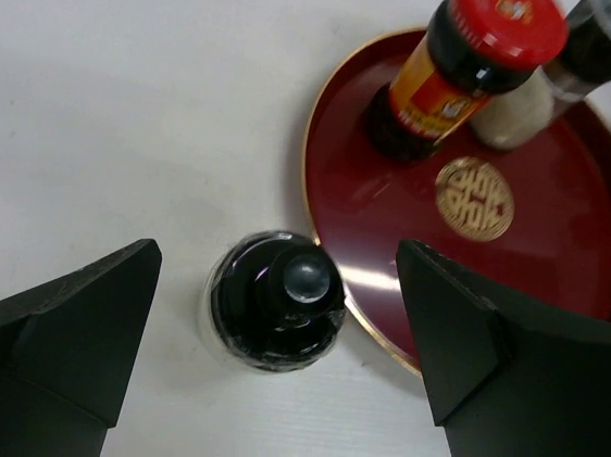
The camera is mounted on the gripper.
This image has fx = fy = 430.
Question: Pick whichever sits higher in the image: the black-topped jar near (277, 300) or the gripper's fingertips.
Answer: the gripper's fingertips

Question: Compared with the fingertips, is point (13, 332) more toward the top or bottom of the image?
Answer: bottom

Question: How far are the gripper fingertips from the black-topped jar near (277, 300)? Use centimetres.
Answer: about 1.8 centimetres

